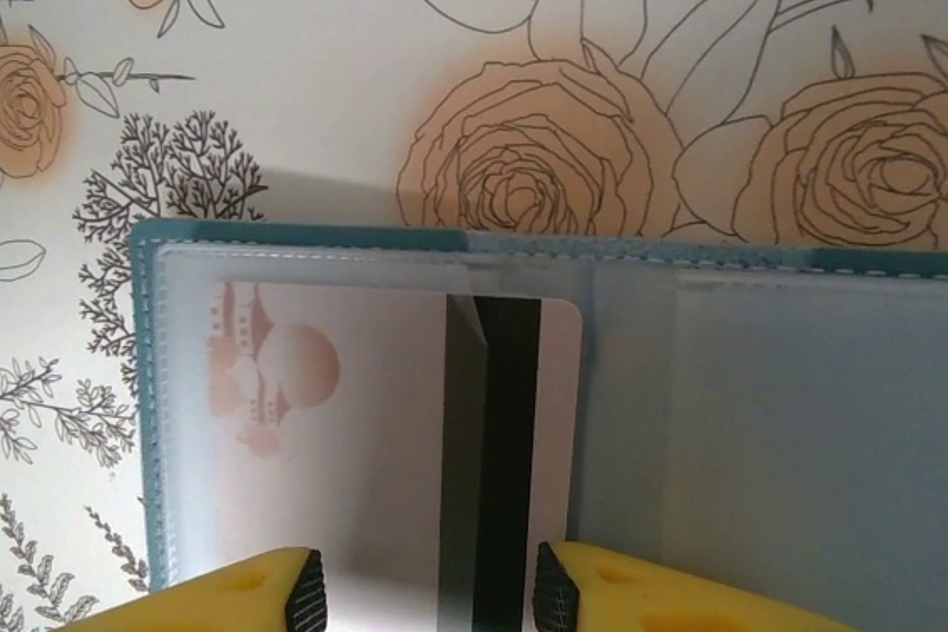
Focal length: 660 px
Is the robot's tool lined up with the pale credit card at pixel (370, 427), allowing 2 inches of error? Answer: Yes
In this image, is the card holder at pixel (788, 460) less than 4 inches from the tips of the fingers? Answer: Yes
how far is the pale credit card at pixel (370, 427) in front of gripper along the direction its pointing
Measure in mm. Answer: Approximately 11 millimeters
